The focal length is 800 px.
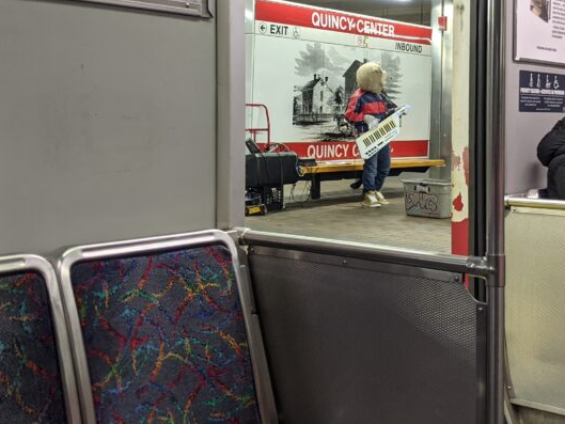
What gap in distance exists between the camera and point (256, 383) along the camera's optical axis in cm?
204

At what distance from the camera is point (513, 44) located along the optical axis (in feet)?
12.3

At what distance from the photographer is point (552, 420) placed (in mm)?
3270

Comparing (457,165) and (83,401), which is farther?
(457,165)

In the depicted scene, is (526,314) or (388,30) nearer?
(526,314)

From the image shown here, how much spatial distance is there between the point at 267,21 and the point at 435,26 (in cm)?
373

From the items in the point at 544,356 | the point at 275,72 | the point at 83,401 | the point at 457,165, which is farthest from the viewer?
the point at 275,72

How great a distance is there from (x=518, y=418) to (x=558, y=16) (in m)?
2.08

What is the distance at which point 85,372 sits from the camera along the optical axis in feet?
5.67

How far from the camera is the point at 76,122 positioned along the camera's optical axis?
194 centimetres

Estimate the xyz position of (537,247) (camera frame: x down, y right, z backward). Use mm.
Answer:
(146, 1053, -3249)

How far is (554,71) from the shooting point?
13.5 ft

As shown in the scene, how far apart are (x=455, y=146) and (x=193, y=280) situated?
2.30 metres

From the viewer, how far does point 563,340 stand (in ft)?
10.5

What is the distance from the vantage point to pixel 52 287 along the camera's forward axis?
1.73 metres

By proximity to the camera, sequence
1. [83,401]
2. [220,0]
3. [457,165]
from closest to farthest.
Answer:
[83,401]
[220,0]
[457,165]

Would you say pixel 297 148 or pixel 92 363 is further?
pixel 297 148

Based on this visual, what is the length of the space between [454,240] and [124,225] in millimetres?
2275

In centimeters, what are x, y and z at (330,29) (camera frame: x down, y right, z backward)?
(-236, 62, -1014)

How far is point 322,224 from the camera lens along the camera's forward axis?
329 inches

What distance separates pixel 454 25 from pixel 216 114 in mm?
2007

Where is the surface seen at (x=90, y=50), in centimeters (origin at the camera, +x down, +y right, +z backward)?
(-40, -47, -196)

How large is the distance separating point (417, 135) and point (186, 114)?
9.78m
